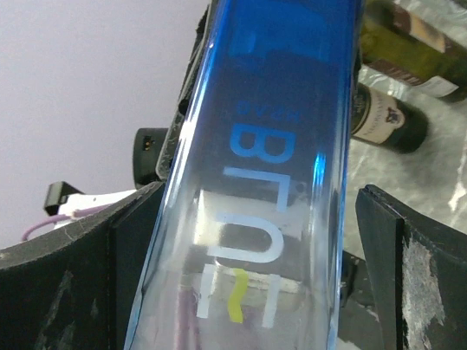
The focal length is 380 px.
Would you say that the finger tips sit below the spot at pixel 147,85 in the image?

Yes.

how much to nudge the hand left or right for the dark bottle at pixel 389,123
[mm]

About 149 mm right, I think.

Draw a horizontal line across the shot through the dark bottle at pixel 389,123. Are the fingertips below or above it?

In the shot, the fingertips are below the dark bottle at pixel 389,123.

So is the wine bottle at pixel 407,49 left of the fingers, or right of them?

My answer: right.

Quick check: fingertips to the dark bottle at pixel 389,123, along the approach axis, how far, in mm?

257 mm or so.

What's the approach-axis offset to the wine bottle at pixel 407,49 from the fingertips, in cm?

Approx. 26.4 cm.

